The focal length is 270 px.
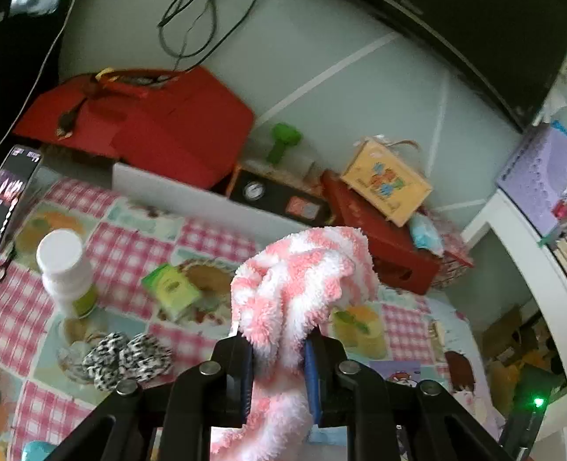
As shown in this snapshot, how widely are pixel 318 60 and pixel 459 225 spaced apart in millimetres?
746

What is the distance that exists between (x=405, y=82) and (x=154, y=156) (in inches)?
24.17

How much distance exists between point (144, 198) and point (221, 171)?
145mm

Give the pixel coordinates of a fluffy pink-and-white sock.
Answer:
[298,280]

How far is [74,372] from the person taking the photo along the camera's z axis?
186mm

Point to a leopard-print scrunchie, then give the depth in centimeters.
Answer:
(127, 359), 20.6 centimeters

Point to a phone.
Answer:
(8, 196)

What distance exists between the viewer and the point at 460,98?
1.881ft

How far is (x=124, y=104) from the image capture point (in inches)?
17.31

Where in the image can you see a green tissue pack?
(173,291)

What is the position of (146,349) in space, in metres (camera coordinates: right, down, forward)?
(-0.129, 0.111, 0.213)

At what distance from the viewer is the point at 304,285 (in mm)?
96

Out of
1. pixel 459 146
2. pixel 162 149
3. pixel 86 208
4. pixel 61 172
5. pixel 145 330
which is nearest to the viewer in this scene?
pixel 145 330

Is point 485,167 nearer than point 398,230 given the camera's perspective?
No

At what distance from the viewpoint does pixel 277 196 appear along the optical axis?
1.478 ft

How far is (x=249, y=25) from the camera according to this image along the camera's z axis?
49.5 cm

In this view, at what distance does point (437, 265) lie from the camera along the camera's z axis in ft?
2.052

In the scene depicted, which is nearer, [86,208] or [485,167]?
[86,208]

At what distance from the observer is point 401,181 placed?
1.930 feet

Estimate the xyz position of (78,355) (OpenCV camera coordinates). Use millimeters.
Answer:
(-218, 129, 202)

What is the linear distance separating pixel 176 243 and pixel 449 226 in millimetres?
828

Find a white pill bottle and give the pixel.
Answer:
(65, 271)
